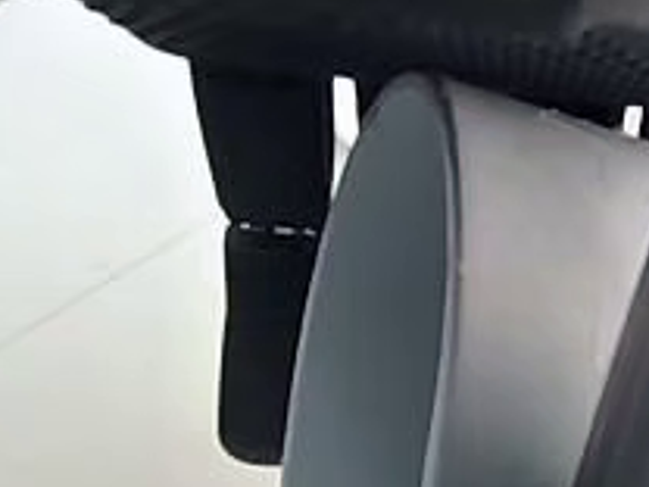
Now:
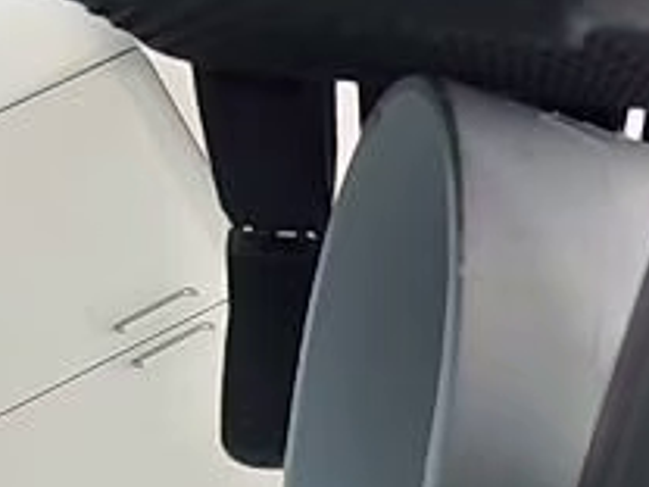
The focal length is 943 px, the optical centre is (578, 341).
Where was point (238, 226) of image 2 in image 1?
on the gripper
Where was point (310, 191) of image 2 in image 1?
on the gripper
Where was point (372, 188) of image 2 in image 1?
on the gripper
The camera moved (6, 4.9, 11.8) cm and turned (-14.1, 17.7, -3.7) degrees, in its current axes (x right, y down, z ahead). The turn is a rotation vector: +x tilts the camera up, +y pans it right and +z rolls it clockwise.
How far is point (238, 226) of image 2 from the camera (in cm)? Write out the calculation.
In image 1: it moves with the camera, so can't triangulate
Estimated depth ≈ 15.5 cm
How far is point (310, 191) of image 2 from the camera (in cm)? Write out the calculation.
In image 1: it moves with the camera, so can't triangulate
Estimated depth ≈ 14.9 cm
